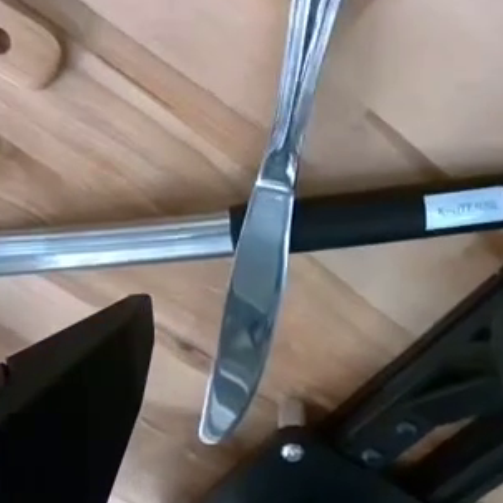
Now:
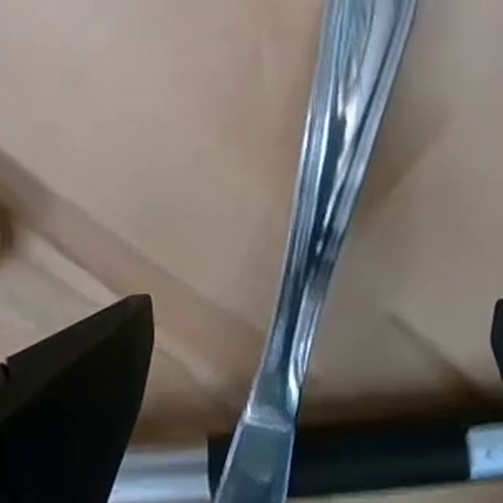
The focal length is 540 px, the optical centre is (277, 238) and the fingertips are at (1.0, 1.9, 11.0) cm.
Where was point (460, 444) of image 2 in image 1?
[421, 208]
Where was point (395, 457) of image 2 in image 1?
[370, 219]
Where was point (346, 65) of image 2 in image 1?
out of view
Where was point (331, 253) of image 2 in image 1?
[315, 72]
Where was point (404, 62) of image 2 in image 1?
out of view
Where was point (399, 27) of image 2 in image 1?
out of view
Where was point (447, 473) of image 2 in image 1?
[409, 232]
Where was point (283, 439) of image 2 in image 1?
[283, 210]
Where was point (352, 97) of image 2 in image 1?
out of view
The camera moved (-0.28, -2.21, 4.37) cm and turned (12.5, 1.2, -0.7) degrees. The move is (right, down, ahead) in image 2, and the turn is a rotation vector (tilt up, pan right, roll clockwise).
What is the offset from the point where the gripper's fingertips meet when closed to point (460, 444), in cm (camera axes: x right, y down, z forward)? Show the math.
Same point in image 1: (421, 208)
Lens distortion: small
Without the rotation = (421, 208) rotated by (-12.5, -1.2, 0.7) degrees = (410, 328)
Disparity in y = 328 − 444 = -116 px
Pixels from centre = 328 − 238 = 90 px
Depth = (focal length × move down − pixels from centre × move ahead) ÷ disparity = (540 × (-2.21) − 90 × 4.37) ÷ (-116) = (-1193.4 − 393.3) ÷ (-116) = -1586.7 ÷ (-116) = 13.7 cm
Right of the camera = (x − centre x) × depth ÷ focal length = (460 − 277) × 13.7 ÷ 540 = 4.6 cm
Down from the camera = (y − centre y) × depth ÷ focal length = (444 − 238) × 13.7 ÷ 540 = 5.2 cm
From the fingertips = (right, down, depth) − fingertips = (4.6, 5.2, 13.7) − (1.0, 1.9, 11.0) = (3.6, 3.3, 2.7) cm
Would closing now pinch that exact spot? no
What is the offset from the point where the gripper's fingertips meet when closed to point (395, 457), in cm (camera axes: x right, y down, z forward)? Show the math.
Same point in image 1: (370, 219)
Lens distortion: small
Without the rotation = (370, 219) rotated by (-12.5, -1.2, 0.7) degrees = (359, 339)
Disparity in y = 339 − 457 = -118 px
Pixels from centre = 339 − 238 = 101 px
Depth = (focal length × move down − pixels from centre × move ahead) ÷ disparity = (540 × (-2.21) − 101 × 4.37) ÷ (-118) = (-1193.4 − 441.37) ÷ (-118) = -1634.77 ÷ (-118) = 13.9 cm
Right of the camera = (x − centre x) × depth ÷ focal length = (395 − 277) × 13.9 ÷ 540 = 3.0 cm
Down from the camera = (y − centre y) × depth ÷ focal length = (457 − 238) × 13.9 ÷ 540 = 5.6 cm
From the fingertips = (right, down, depth) − fingertips = (3.0, 5.6, 13.9) − (1.0, 1.9, 11.0) = (2.0, 3.7, 2.9) cm
Would closing now pinch that exact spot? no
